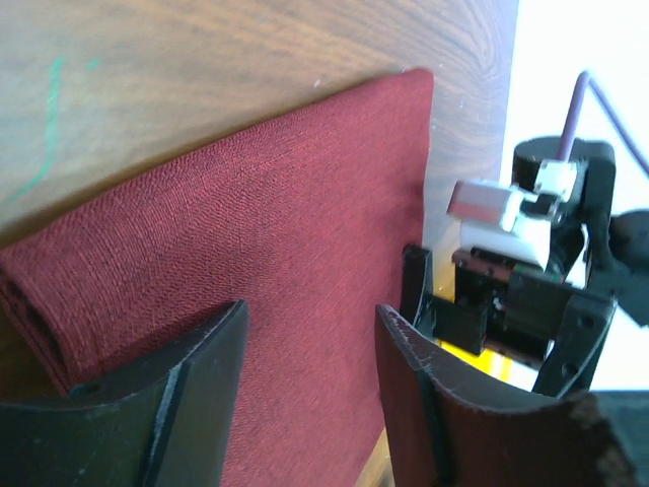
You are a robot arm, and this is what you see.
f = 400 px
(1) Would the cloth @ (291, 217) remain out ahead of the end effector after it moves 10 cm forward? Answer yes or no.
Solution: No
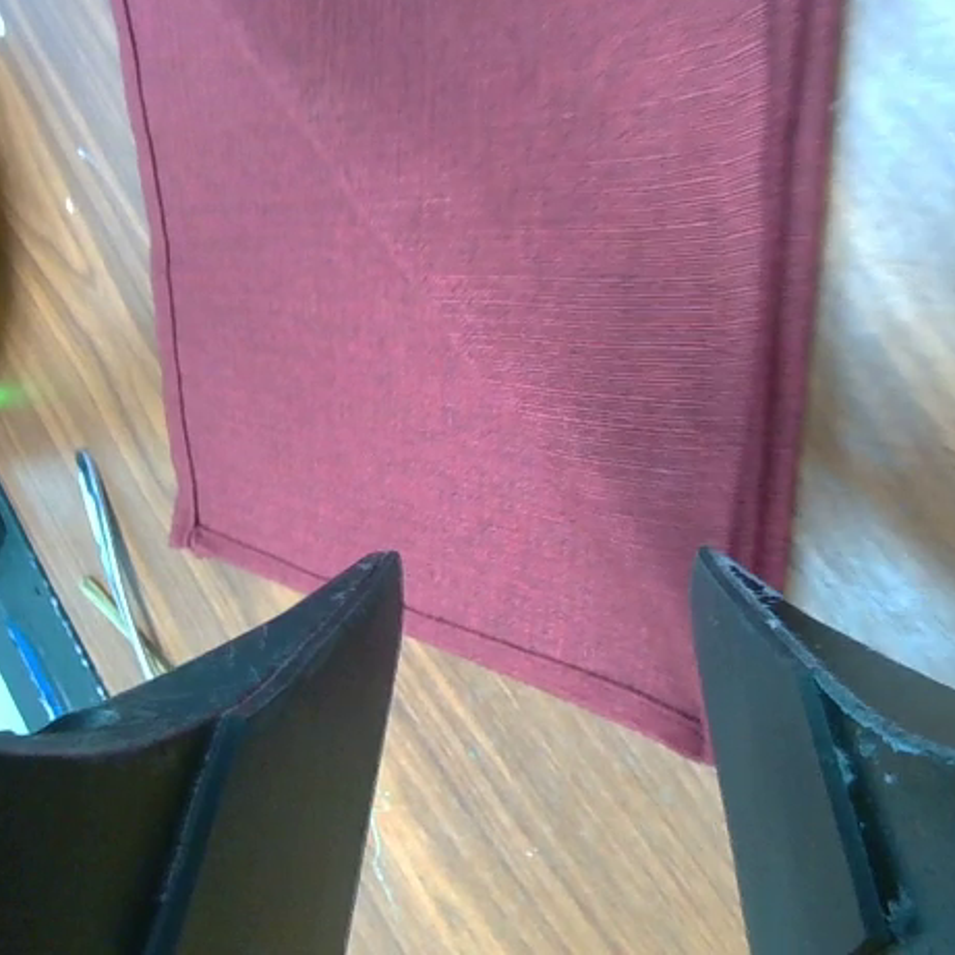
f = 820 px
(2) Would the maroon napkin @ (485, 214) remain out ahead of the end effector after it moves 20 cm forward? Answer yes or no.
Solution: No
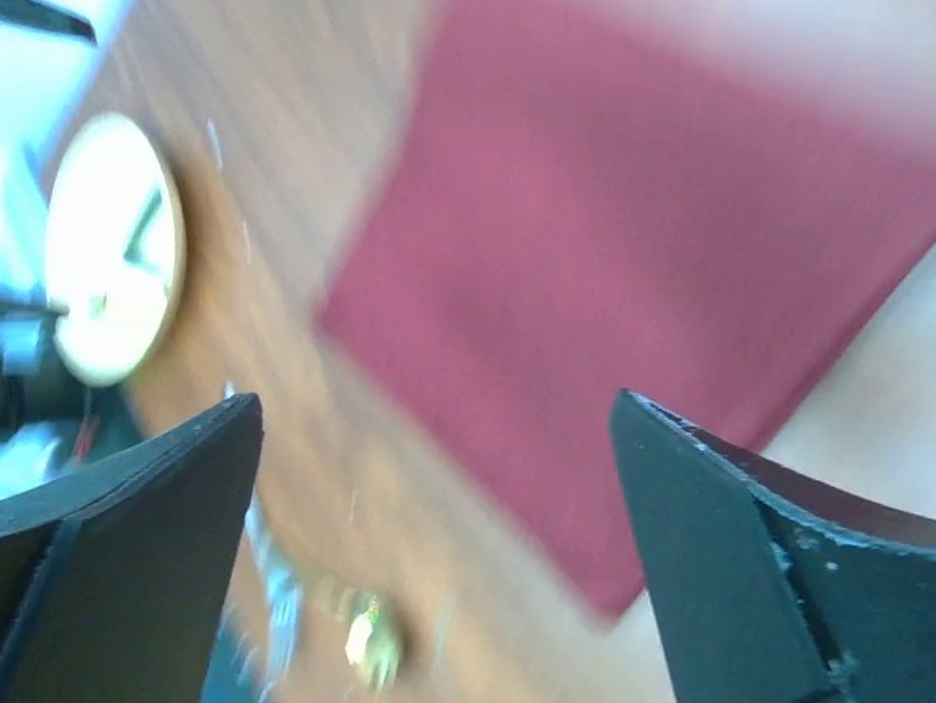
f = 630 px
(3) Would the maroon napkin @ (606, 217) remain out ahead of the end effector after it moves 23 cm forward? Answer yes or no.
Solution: No
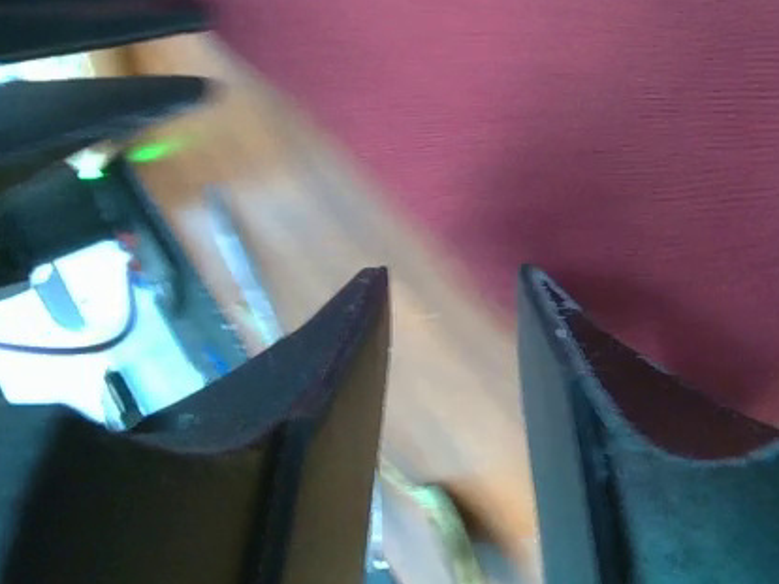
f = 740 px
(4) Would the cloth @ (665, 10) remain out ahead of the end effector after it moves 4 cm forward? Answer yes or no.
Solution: No
